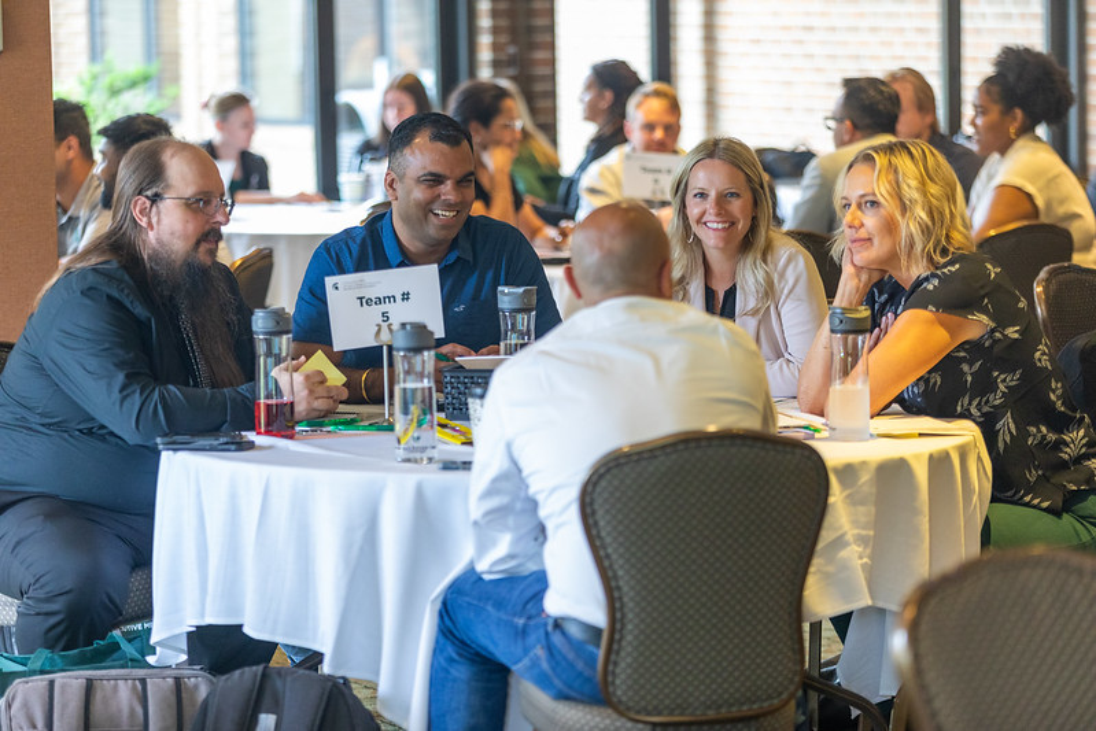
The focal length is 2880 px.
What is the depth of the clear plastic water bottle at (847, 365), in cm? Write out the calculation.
Edges: (848, 307), (847, 441)
Actual size: about 25.6 cm
Size in the image = sqrt((848 - 847)^2 + (441 - 307)^2) = 134 px
Depth = focal length * actual size / size in the image = 2880 * 25.6 / 134 = 550.2 cm
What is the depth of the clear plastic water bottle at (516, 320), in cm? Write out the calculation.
Edges: (510, 286), (510, 355)
Actual size: about 15.1 cm
Size in the image = 355 - 286 = 69 px
Depth = focal length * actual size / size in the image = 2880 * 15.1 / 69 = 630.3 cm
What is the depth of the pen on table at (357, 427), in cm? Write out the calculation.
Edges: (329, 427), (394, 427)
Actual size: about 13.3 cm
Size in the image = 394 - 329 = 65 px
Depth = focal length * actual size / size in the image = 2880 * 13.3 / 65 = 589.3 cm
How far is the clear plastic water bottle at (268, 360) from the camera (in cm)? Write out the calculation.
Edges: (271, 307), (275, 437)
Actual size: about 25.9 cm
Size in the image = sqrt((275 - 271)^2 + (437 - 307)^2) = 130 px
Depth = focal length * actual size / size in the image = 2880 * 25.9 / 130 = 573.8 cm
